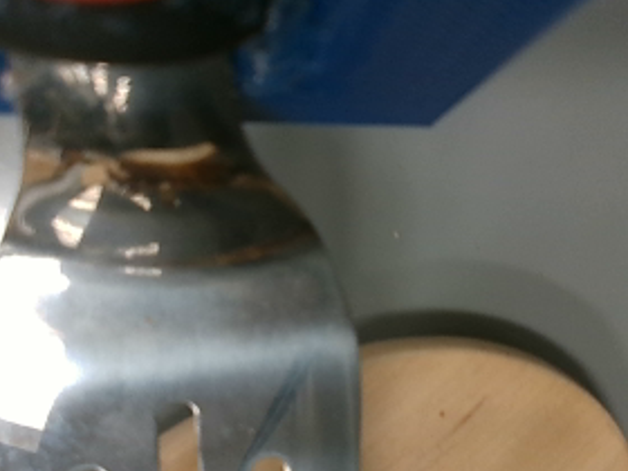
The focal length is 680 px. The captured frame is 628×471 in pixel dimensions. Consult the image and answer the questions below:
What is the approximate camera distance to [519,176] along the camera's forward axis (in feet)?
0.48

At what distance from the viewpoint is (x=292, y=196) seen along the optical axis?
0.14m

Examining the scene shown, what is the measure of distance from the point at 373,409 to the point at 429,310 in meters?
0.03

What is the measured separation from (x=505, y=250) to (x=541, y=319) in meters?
0.02

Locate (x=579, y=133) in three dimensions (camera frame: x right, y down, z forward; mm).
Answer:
(57, -22, 147)

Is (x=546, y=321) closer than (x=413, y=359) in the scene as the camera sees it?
No

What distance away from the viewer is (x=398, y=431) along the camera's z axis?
0.13 meters

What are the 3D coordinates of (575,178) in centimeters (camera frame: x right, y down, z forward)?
(5.7, -1.2, 14.8)

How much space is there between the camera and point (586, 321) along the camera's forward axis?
6.09 inches

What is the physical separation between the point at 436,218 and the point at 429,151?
1.4 centimetres

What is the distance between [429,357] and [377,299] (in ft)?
0.07

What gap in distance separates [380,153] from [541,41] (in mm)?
41

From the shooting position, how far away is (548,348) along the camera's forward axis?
6.05 inches

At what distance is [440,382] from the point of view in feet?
0.43

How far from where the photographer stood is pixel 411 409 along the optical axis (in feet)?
0.43

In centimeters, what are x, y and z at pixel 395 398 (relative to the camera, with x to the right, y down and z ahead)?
(1.5, 3.1, 12.9)

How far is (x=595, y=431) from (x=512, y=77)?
0.244ft

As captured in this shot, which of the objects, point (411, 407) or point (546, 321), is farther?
point (546, 321)

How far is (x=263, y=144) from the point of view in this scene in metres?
0.14

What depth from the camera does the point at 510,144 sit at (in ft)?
0.47
